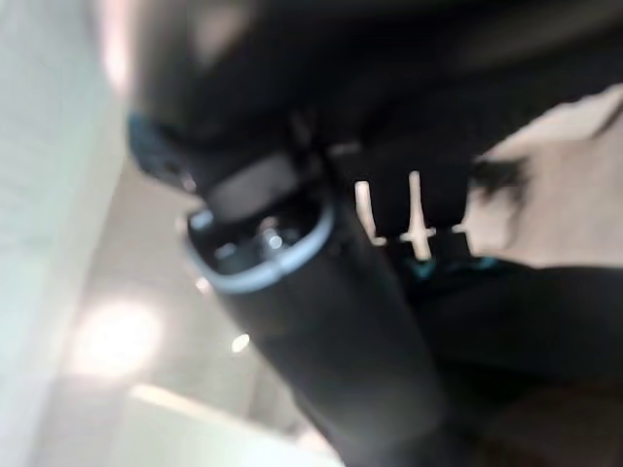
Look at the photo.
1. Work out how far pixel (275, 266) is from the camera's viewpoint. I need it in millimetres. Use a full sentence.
Measured from the camera, pixel (275, 266) is 72 millimeters away.
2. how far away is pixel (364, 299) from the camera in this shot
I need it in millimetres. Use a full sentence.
In this image, the depth of pixel (364, 299) is roughly 88 millimeters.
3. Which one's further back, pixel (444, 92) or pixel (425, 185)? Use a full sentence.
Out of pixel (444, 92) and pixel (425, 185), the one further from the camera is pixel (425, 185).
